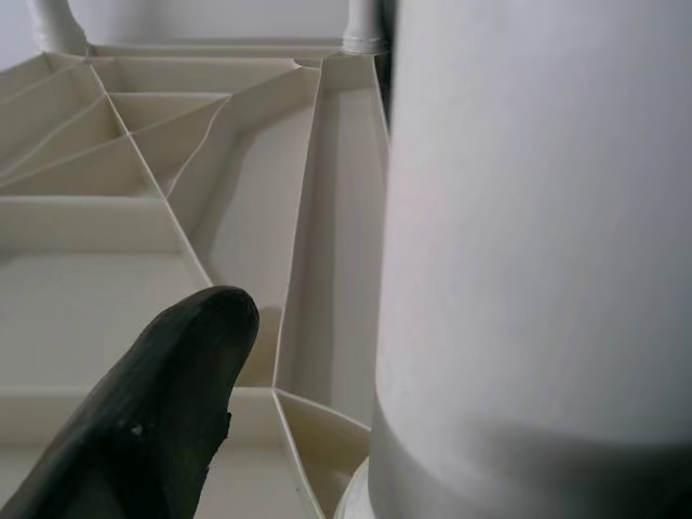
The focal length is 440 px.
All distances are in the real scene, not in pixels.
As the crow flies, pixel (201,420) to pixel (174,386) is 9mm.
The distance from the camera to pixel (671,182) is 78mm.
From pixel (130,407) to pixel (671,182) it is 96mm.
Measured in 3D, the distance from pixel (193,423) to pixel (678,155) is 94mm.
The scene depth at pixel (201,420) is 71mm.
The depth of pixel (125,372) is 64mm.
